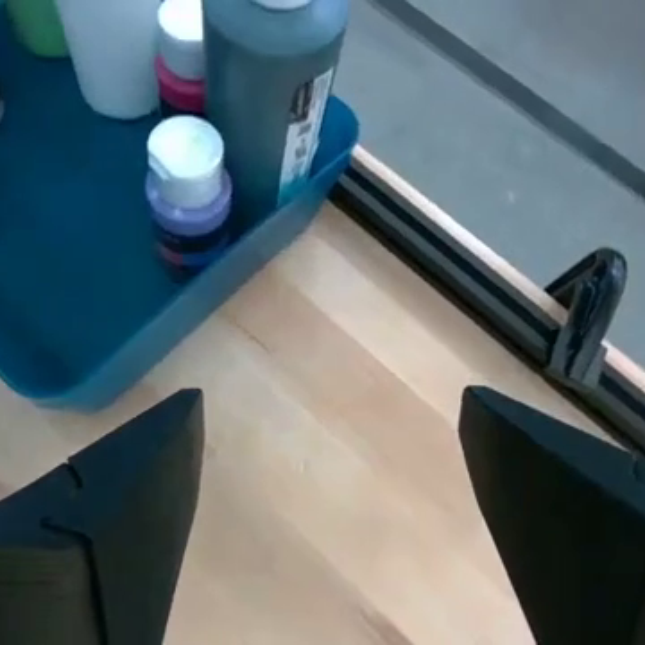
Query: Camera view: the tall grey bottle at x=267, y=90 left or right of the gripper?
Options: left | right
Result: left
Query: How far is the tall grey bottle at x=267, y=90 from the tool's pointing line, up or down, in the wrist camera image?
Options: 0.058 meters down | 0.058 meters up
Result: 0.058 meters up
Query: what's the forward distance to the tall grey bottle at x=267, y=90 from the fingertips along the approach axis
Options: 0.507 meters | 0.244 meters | 1.057 meters | 0.117 meters
Result: 0.117 meters
